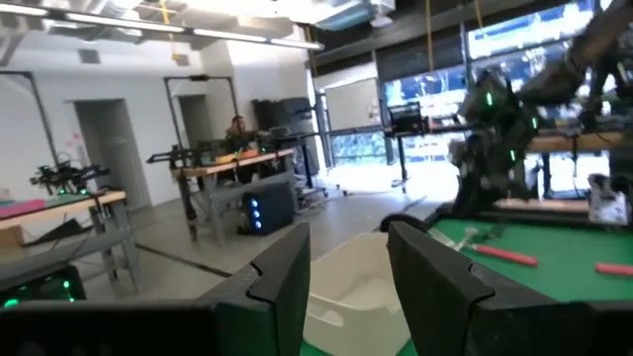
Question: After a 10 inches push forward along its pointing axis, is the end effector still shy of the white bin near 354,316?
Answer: no

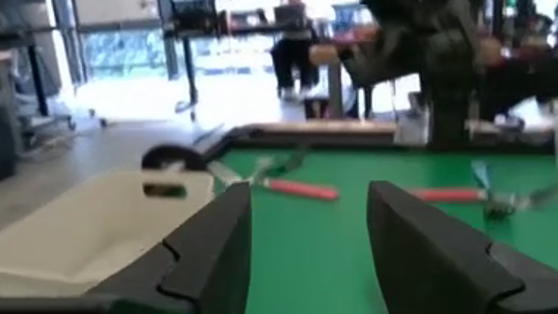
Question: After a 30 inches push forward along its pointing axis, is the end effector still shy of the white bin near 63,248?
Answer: no

